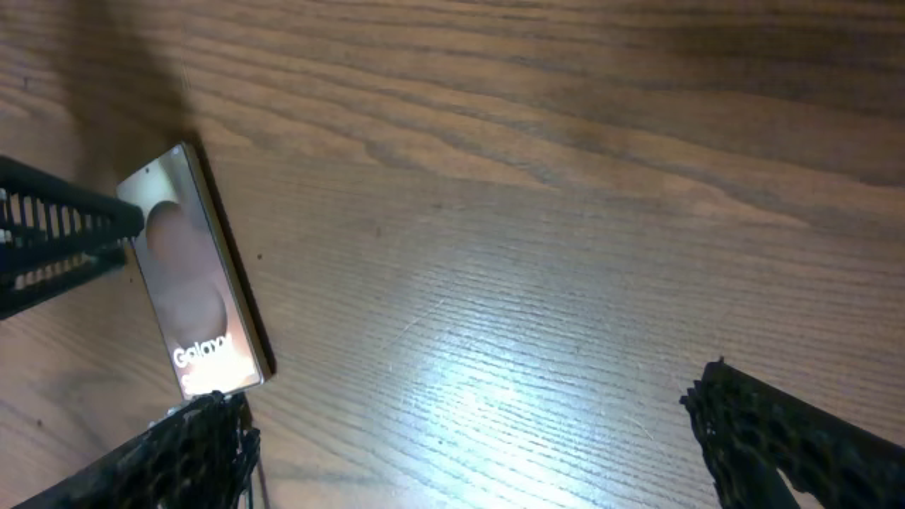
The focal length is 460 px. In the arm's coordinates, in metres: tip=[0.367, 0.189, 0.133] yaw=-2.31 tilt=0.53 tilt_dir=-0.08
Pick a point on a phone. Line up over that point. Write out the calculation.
Phone: pixel (187, 266)
Going straight down, the gripper lands at: (546, 317)
Error right in the picture ≈ -0.230 m
Error up in the picture ≈ 0.021 m
Picture right, in the arm's axes = (cos(yaw), sin(yaw)) = (cos(-2.31), sin(-2.31)) = (-0.674, -0.739)
Picture up, in the arm's axes = (-sin(yaw), cos(yaw)) = (0.739, -0.674)
Move = error right × picture right + error up × picture up = -0.230 × (-0.674, -0.739) + 0.021 × (0.739, -0.674) = (0.171, 0.156) m
Goal = tip + move = (0.367, 0.189) + (0.171, 0.156) = (0.538, 0.345) m
Length of the move = √(0.171² + 0.156²) = 0.231 m
Lined up to begin with (within 0.02 m)? 0.231 ≥ 0.02, so no
